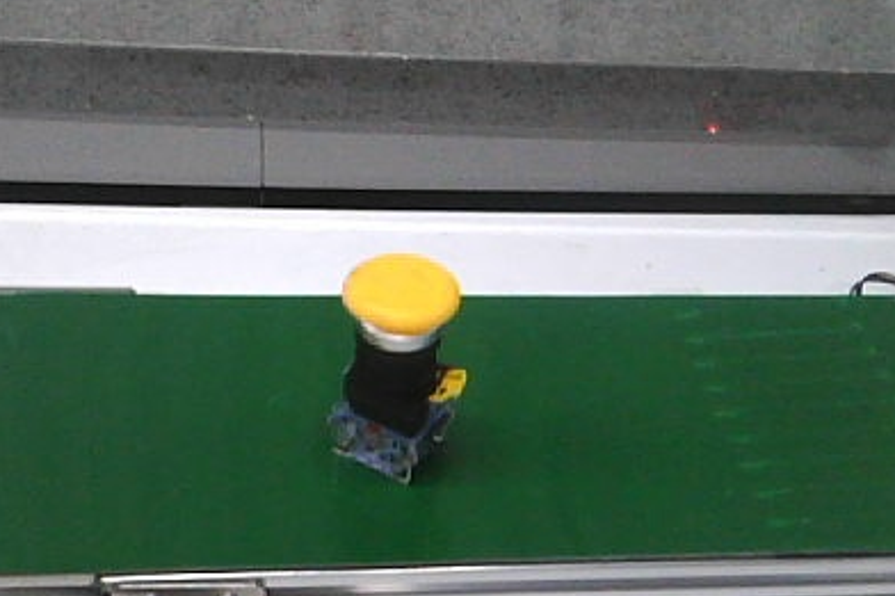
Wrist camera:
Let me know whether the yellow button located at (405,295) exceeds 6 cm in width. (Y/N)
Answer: N.
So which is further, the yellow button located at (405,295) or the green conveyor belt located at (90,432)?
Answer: Probably the green conveyor belt.
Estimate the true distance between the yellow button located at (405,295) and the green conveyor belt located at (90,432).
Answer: Looks like 133 mm.
